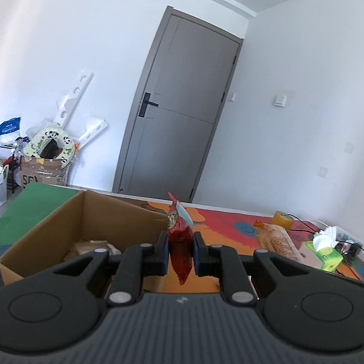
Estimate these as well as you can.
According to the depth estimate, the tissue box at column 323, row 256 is 41.0 cm from the camera.
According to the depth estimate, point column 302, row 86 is 108.2 cm from the camera.
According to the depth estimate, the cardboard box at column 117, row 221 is 31.7 cm from the camera.
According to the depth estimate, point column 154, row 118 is 187.4 cm from the camera.
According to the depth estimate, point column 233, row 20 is 167.6 cm from the camera.
